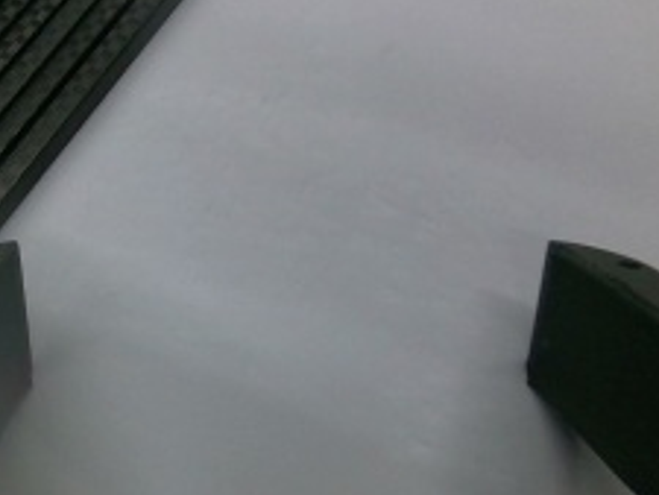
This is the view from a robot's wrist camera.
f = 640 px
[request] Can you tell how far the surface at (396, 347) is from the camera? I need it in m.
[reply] roughly 0.105 m
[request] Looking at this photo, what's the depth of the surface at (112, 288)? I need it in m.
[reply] roughly 0.102 m
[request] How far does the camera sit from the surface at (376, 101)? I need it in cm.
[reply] roughly 12.7 cm
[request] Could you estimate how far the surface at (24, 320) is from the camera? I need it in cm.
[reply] roughly 8.6 cm
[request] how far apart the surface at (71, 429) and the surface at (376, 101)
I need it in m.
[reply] roughly 0.082 m
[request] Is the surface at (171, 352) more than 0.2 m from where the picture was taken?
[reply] no
